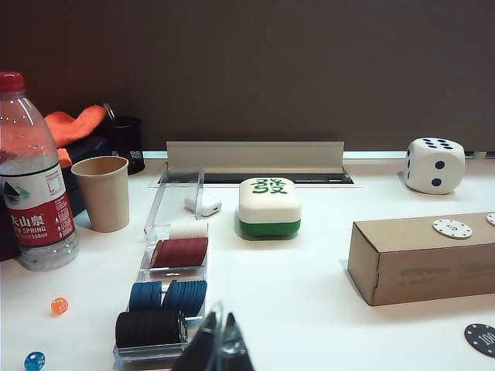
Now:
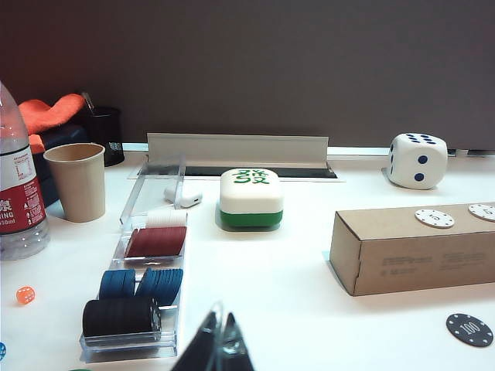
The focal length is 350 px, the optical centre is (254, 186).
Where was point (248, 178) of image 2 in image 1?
[266, 187]
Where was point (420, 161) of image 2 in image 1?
[437, 166]
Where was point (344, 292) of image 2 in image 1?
[362, 302]
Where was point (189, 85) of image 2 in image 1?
[206, 94]
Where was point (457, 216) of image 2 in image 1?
[475, 226]
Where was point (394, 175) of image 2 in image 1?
[411, 180]
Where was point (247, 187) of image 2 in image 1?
[265, 197]
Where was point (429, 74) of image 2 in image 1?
[446, 77]
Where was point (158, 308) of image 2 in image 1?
[184, 320]
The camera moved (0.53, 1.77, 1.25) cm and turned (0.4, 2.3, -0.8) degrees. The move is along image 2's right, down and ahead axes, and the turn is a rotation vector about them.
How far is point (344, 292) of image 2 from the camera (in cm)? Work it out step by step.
In image 1: (362, 302)
Lens distortion: small
Corrected for the turn = (362, 302) rotated by (-0.4, -2.3, 0.8) degrees = (345, 305)
Parallax in y = 305 - 292 = 13 px
Pixels from centre = 305 - 186 = 119 px
Depth = (focal length * move down - pixels from centre * move ahead) / parallax = (350 * 1.77 - 119 * 1.25) / 13 = (619.5 - 148.75) / 13 = 470.75 / 13 = 36.2 cm
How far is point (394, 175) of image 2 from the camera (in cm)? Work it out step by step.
In image 1: (411, 180)
Lens distortion: small
Corrected for the turn = (411, 180) rotated by (-0.4, -2.3, 0.8) degrees = (394, 185)
Parallax in y = 185 - 175 = 10 px
Pixels from centre = 185 - 186 = -1 px
Depth = (focal length * move down - pixels from centre * move ahead) / parallax = (350 * 1.77 - (-1) * 1.25) / 10 = (619.5 - (-1.25)) / 10 = 620.75 / 10 = 62.1 cm
